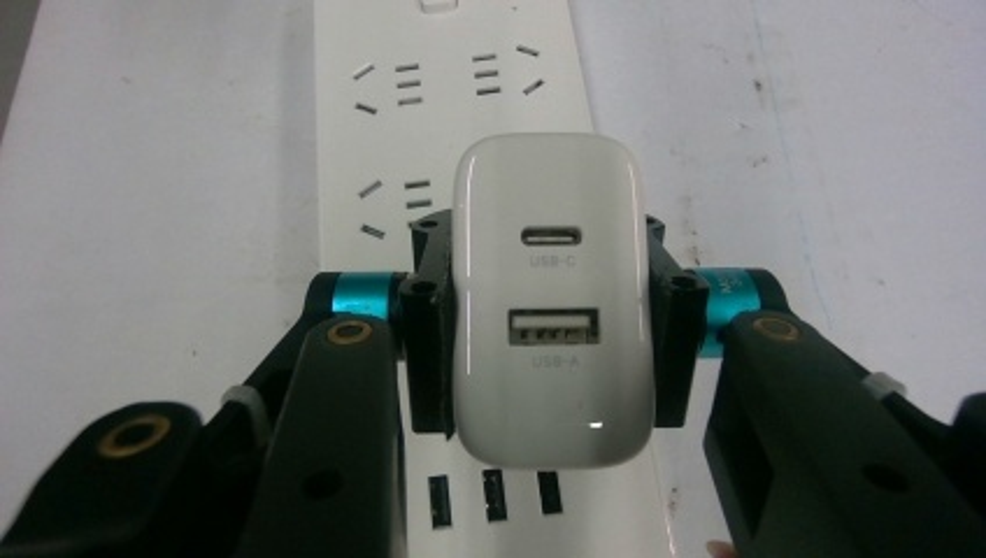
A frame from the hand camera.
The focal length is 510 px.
Operator: Which of the white power strip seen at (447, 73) or the charger leaves more empty space between itself and the top of the image?
Robot: the charger
Operator: Suppose a depth sensor's output is colored so far things are bright and near things are dark. Which of the white power strip or the charger shows up brighter?
Robot: the white power strip
Operator: Does the white power strip miss out on being the less distant of it and the charger from the lens?
Robot: yes
